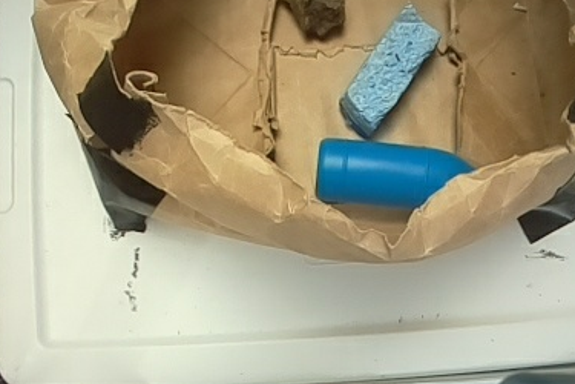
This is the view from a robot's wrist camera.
The estimated width of the pale-blue sponge is 26 millimeters.
Measured along its longest side, the pale-blue sponge is about 69 millimeters.
In this image, the depth of the pale-blue sponge is roughly 272 millimeters.
